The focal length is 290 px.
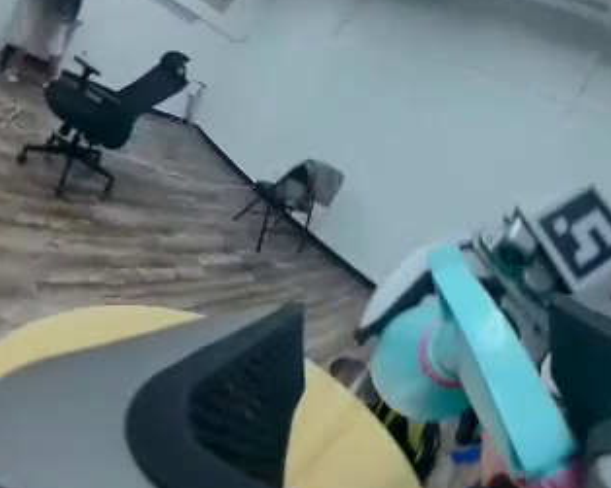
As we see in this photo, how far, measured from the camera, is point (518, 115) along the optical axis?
1784mm

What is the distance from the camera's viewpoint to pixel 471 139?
2.077m

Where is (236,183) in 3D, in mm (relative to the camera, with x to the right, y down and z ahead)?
(-853, -695, 3740)

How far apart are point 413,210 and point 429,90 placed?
1.172m

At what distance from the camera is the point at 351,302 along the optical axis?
250.8 centimetres

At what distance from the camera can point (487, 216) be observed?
2.054 metres

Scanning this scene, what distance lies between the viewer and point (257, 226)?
3007mm

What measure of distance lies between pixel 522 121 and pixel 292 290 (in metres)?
2.284

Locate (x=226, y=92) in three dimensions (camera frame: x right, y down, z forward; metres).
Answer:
(-1.347, -2.208, 4.372)

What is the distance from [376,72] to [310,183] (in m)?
1.477

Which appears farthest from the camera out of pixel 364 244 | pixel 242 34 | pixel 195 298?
pixel 242 34

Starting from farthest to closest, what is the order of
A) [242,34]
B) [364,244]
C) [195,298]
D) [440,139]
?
1. [242,34]
2. [364,244]
3. [440,139]
4. [195,298]

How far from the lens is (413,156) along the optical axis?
8.037 ft

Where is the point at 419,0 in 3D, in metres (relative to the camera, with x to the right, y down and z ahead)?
(1.029, -2.617, 2.308)

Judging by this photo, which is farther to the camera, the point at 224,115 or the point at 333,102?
the point at 224,115

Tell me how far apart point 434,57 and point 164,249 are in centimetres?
277.3

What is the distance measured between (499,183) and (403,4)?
2.341m

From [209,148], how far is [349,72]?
2.447 metres

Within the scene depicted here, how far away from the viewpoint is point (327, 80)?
309.2cm

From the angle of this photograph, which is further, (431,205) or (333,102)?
(333,102)

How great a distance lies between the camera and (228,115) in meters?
4.290

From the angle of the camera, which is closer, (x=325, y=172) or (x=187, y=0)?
(x=325, y=172)

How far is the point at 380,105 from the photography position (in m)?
2.654
